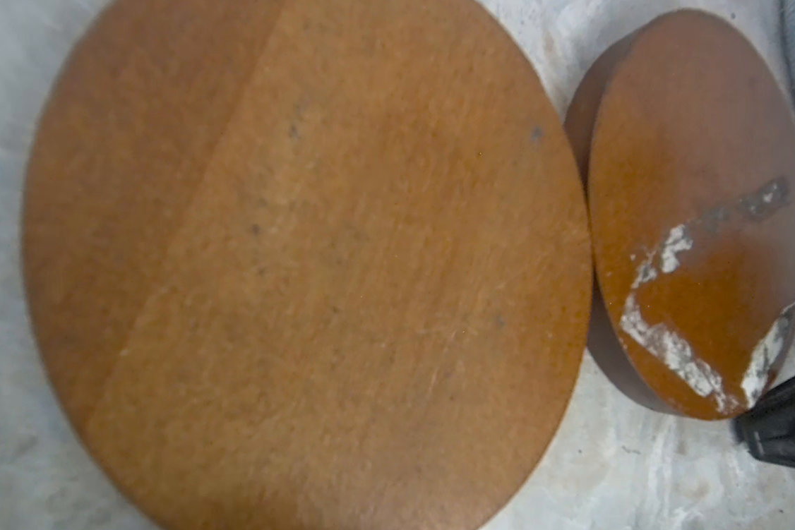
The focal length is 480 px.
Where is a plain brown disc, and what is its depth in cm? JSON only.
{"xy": [309, 226], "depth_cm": 8.0}
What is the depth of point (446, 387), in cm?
9.3
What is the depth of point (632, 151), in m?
0.120
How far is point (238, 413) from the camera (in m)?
0.075
